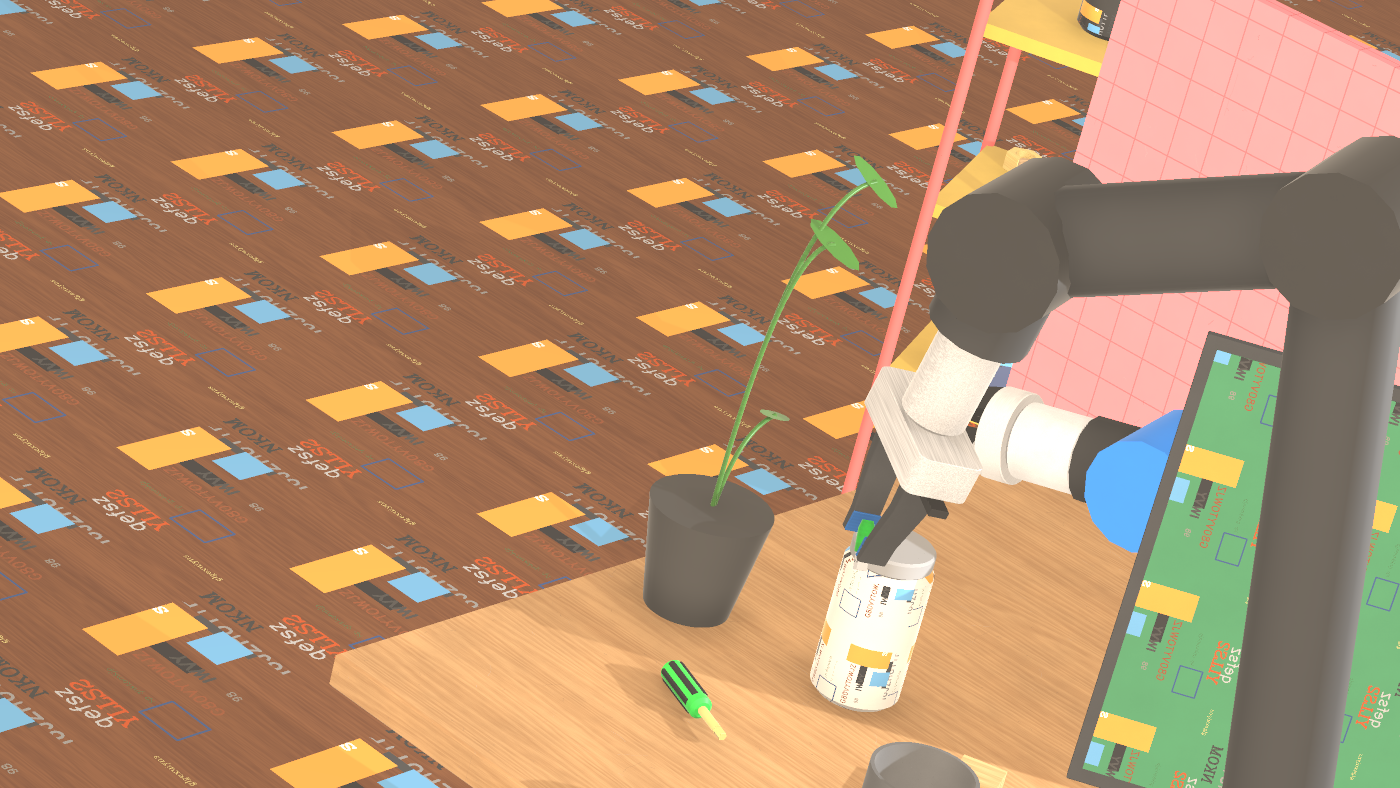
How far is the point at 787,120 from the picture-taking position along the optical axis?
6.33m

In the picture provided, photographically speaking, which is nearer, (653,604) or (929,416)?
(929,416)

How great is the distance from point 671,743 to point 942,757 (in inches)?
9.21

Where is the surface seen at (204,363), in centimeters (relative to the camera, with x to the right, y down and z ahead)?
(-63.7, -3.9, 507.0)

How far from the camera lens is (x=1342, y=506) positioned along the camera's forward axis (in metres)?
2.45

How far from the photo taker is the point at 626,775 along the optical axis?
2.98 metres

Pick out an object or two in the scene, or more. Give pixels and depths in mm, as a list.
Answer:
- jar (873, 627): 3106 mm

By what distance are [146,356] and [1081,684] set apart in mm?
2071

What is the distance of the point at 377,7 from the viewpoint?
6.35m

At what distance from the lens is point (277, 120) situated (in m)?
5.84

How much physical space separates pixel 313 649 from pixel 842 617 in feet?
4.87

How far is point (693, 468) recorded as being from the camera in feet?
16.82

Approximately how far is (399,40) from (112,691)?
7.008 feet

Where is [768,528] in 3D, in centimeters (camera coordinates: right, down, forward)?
(5.5, 10.9, 318.6)

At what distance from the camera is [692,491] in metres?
3.21

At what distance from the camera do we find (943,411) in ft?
8.45

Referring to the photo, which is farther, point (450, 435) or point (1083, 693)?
point (450, 435)

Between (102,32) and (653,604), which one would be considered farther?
(102,32)
